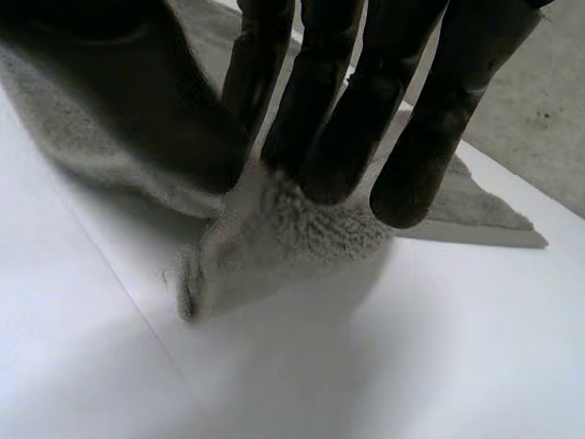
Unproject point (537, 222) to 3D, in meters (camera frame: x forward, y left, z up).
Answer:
(0.474, -0.269, -0.004)

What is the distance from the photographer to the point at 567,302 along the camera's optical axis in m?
0.390

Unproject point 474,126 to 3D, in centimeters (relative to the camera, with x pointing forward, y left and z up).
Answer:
(58.7, -24.8, 12.7)

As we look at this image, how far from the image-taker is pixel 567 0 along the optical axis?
0.499 m

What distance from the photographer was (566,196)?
53.2cm

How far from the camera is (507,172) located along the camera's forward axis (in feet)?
1.829

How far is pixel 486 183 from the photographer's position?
0.509 meters

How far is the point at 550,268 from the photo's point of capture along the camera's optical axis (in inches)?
16.38

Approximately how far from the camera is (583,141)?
1.682ft

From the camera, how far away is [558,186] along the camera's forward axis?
1.758 ft

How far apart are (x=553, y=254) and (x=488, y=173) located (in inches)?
5.36

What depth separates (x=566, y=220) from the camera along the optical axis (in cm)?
50.3

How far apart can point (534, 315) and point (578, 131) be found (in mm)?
277

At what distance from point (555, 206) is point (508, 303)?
0.236m

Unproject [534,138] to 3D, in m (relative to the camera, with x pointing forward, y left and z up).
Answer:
(0.545, -0.304, 0.102)
